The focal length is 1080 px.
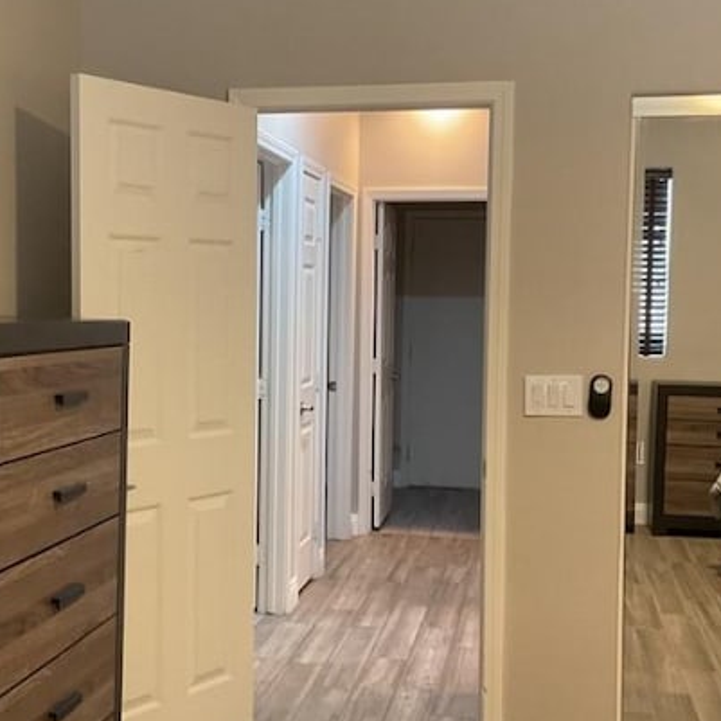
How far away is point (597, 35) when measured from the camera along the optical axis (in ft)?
10.5

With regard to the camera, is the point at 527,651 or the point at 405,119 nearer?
the point at 527,651

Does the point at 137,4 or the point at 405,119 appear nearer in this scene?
the point at 137,4

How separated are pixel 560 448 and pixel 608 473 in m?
0.16

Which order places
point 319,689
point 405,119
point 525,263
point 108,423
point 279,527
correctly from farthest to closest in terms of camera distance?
point 405,119 → point 279,527 → point 319,689 → point 525,263 → point 108,423

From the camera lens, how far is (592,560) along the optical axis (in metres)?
3.27

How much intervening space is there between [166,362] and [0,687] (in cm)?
117

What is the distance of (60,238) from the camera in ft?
11.2

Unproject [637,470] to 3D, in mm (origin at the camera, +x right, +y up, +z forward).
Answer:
(846, -337, 3387)

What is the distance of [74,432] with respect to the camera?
2.34 meters

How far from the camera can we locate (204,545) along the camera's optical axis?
3.20 m

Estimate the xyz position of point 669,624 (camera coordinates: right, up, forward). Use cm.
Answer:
(95, -82, 342)

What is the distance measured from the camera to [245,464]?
3318mm

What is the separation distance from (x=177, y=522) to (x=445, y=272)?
5.22 metres

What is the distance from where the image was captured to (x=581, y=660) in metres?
3.28

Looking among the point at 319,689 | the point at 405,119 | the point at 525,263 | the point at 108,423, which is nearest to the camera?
the point at 108,423

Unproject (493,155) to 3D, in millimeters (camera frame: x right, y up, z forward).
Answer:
(390, 604, 3230)

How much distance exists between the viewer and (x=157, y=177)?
9.78 feet

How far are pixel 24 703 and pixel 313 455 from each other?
3482 millimetres

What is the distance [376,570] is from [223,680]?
2.49 meters

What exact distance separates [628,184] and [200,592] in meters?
1.73

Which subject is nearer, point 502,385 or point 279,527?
point 502,385

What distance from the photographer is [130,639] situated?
298 cm
